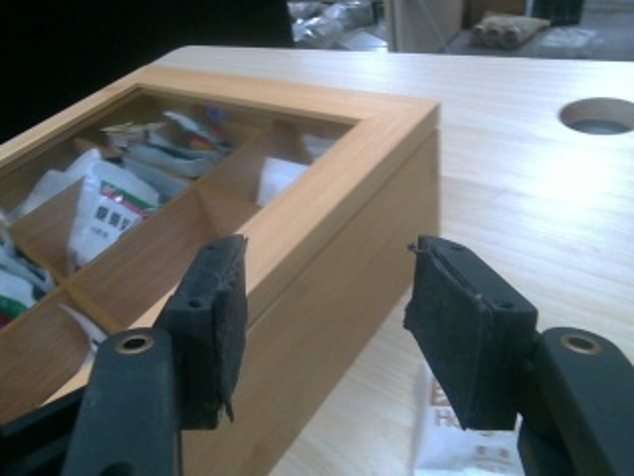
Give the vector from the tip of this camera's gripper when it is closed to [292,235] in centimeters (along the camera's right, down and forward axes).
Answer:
(-1.0, -0.7, 2.8)

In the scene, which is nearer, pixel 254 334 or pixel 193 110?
pixel 254 334

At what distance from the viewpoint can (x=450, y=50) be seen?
1.82 metres

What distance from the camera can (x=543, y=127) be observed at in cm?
30.3

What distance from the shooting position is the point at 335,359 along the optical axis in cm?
18.5

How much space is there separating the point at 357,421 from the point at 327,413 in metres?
0.01

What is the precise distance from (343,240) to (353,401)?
75mm

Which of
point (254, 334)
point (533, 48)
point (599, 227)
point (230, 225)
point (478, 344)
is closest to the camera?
point (478, 344)

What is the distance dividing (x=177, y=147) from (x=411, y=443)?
0.18 meters

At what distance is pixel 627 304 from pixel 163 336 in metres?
0.21

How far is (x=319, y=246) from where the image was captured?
148mm

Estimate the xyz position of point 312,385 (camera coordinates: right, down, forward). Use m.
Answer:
(-0.002, 0.060, 0.175)

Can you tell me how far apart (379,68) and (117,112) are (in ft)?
0.83

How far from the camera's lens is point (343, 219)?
0.507 ft

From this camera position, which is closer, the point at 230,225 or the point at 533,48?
the point at 230,225

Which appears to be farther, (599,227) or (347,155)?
(599,227)

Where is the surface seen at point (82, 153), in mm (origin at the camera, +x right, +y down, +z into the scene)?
(-152, -54, 268)

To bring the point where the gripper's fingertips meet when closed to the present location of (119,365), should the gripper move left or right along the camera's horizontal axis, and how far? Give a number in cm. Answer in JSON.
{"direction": "left", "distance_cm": 3.0}

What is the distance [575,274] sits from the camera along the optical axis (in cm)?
21.4

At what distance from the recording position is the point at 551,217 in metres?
0.24

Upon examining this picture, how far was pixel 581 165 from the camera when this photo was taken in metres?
0.27

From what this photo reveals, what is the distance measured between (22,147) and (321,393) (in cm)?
22.5

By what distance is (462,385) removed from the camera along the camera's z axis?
0.258 feet

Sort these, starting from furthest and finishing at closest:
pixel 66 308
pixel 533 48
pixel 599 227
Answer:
pixel 533 48
pixel 599 227
pixel 66 308

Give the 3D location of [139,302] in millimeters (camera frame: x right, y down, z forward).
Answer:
(-80, 29, 189)

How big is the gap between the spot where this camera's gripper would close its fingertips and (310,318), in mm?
49

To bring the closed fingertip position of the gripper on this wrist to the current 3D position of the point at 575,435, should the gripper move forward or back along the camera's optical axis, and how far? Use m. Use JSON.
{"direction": "back", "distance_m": 0.057}
